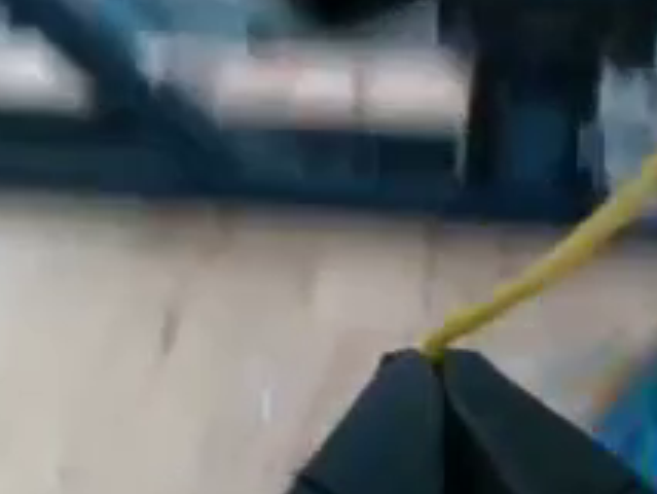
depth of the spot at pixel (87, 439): 13.3 in
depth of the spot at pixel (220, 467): 12.9 in
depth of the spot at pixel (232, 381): 14.2 in
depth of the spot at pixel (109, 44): 16.8 in
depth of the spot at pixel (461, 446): 3.3 in
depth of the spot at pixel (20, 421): 13.7 in
